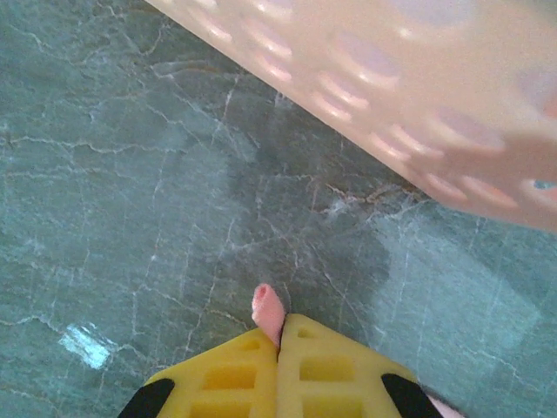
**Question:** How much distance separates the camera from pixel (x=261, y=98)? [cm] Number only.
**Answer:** 9.2

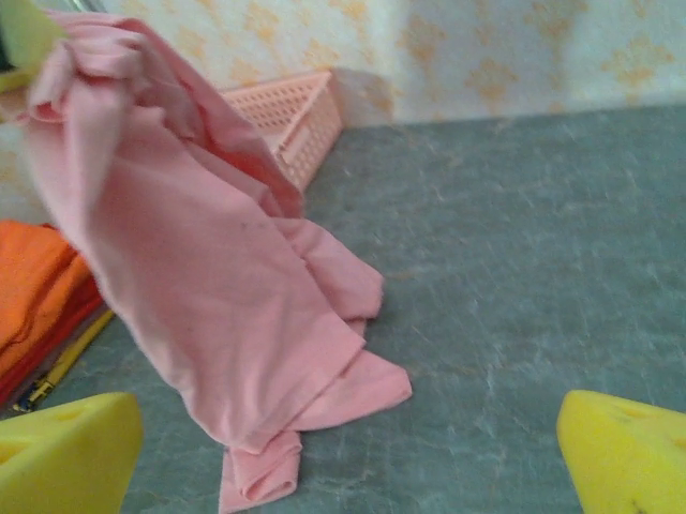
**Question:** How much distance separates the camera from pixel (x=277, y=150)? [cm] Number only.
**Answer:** 46.3

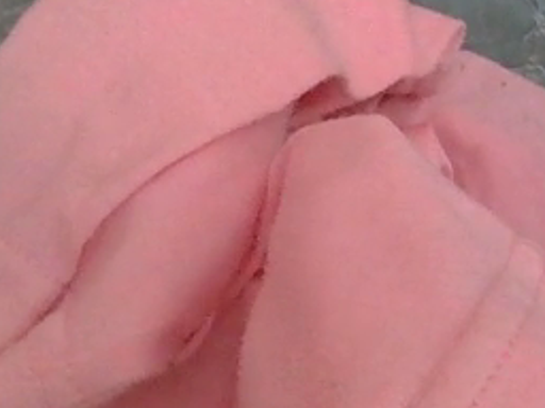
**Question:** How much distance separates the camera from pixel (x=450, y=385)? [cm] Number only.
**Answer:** 9.6

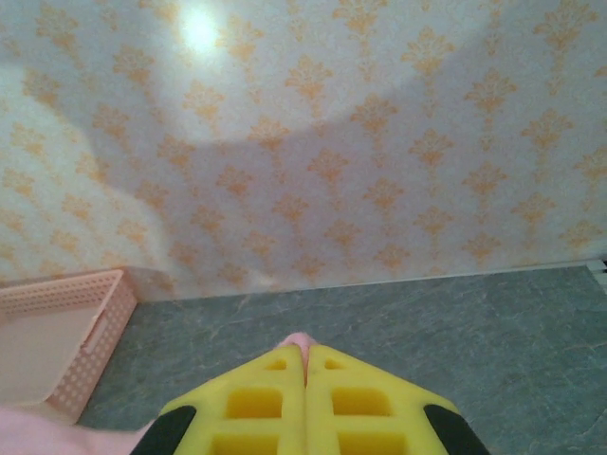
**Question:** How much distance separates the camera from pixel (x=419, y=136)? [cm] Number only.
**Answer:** 49.1

